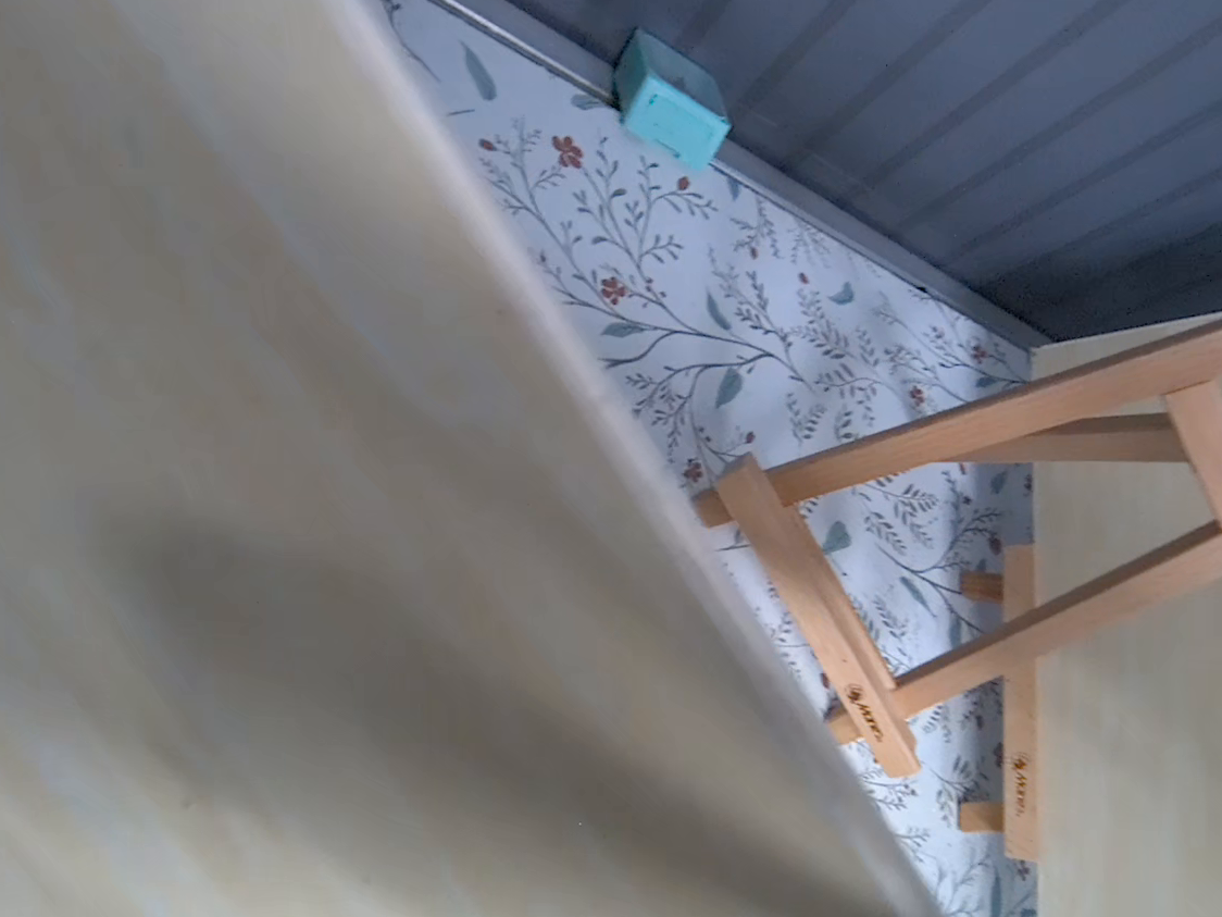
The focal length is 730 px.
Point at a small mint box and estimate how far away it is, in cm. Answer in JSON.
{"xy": [671, 104], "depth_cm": 41.9}
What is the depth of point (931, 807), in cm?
49.3
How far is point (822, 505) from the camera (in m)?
0.479
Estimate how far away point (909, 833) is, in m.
0.480
